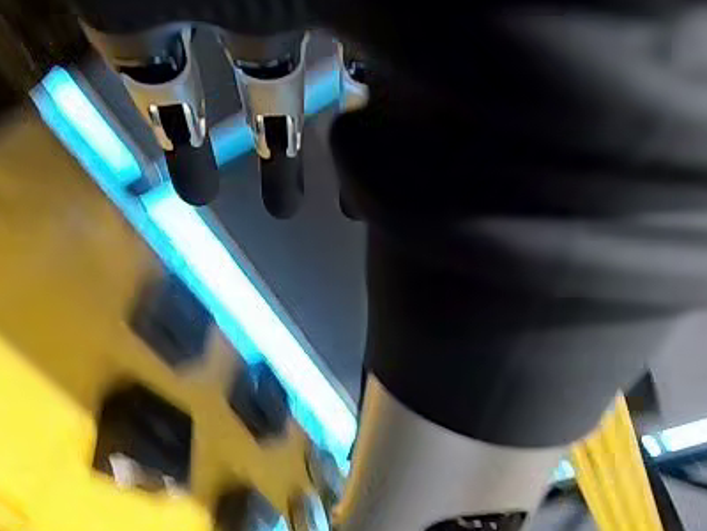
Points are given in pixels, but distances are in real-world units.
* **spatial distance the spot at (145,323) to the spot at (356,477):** 54.8 centimeters.
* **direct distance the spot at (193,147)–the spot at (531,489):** 14.1 centimeters.
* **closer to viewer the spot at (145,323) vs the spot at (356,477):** The spot at (356,477).
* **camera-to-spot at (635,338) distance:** 6.6 centimeters.
